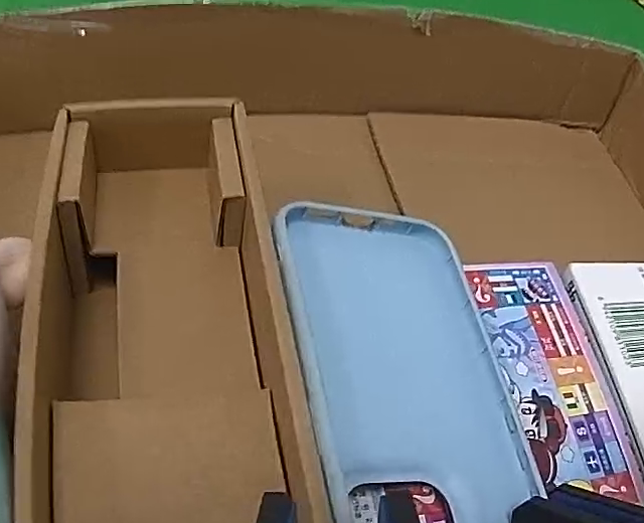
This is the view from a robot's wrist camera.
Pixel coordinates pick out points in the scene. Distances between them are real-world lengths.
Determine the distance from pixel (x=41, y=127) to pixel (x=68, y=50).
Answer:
4.9 cm
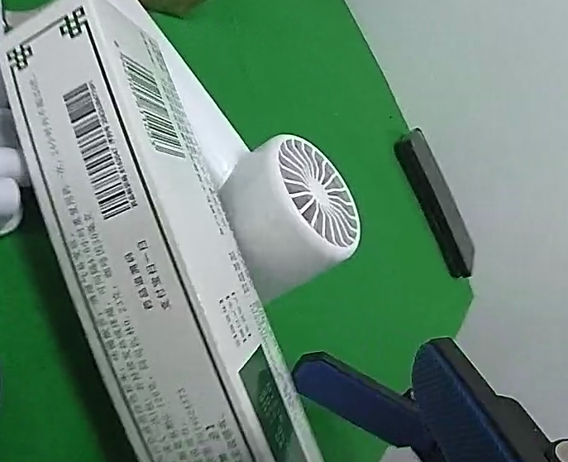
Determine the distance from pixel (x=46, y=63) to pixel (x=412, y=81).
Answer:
52.9 cm
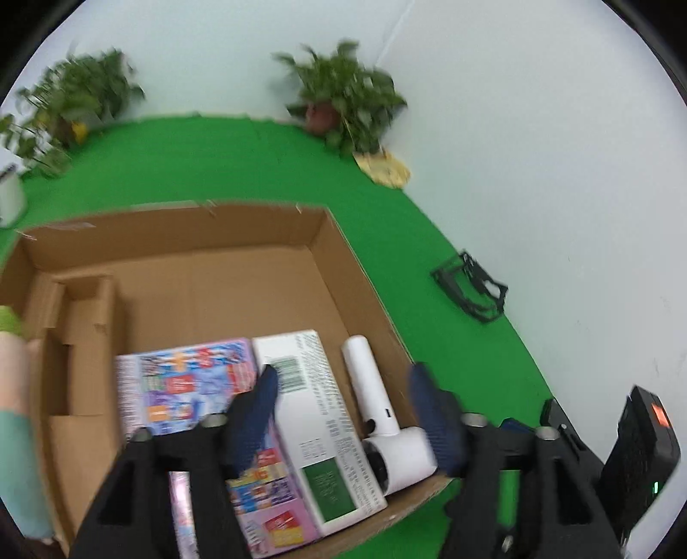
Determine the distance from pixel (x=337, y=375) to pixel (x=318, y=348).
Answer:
5.4 cm
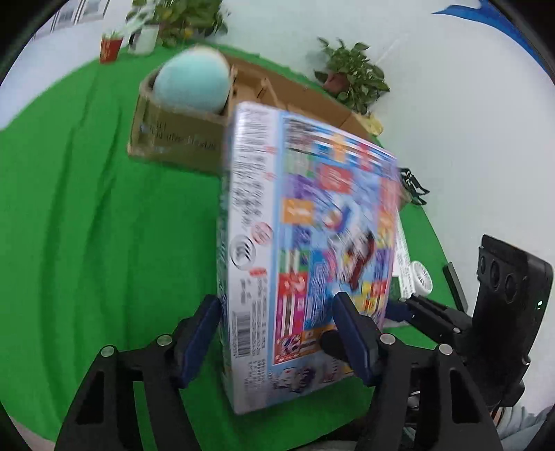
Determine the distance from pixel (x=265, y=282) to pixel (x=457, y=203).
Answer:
69.9 cm
